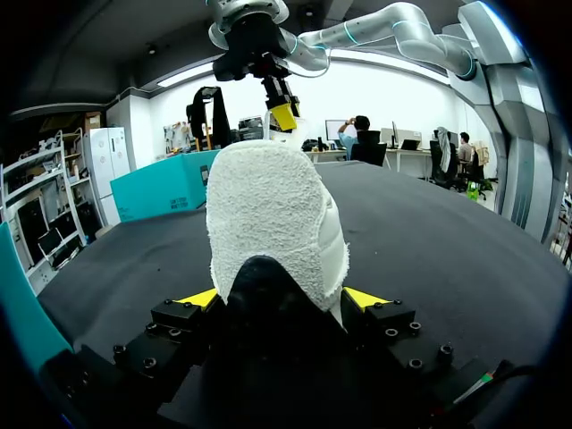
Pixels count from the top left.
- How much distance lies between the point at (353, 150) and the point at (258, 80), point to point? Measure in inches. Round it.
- 83 in
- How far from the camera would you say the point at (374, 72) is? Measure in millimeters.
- 2427 mm
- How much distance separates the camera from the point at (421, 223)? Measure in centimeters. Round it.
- 22 cm
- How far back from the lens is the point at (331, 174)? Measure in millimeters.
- 629 mm
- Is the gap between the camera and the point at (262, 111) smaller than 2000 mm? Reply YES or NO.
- NO
